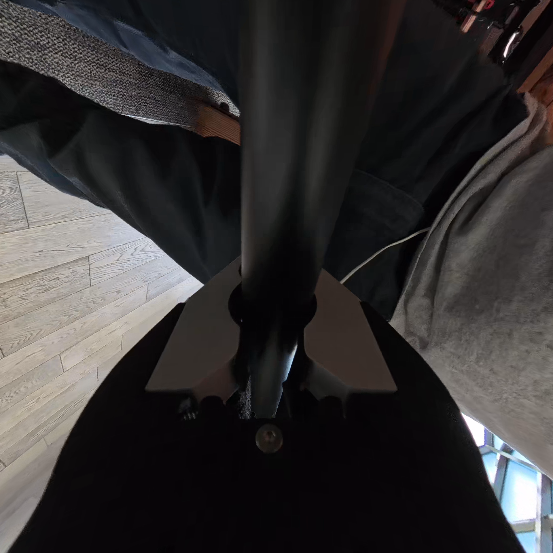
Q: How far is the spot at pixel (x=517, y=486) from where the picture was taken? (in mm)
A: 3901 millimeters
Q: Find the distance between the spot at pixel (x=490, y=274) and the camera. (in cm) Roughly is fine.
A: 20 centimeters
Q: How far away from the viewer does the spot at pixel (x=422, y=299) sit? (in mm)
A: 234 millimeters
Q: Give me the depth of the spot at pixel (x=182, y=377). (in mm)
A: 67 millimeters
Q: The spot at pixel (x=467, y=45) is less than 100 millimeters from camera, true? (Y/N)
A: N
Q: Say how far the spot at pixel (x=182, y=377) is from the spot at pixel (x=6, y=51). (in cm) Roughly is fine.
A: 81 centimeters
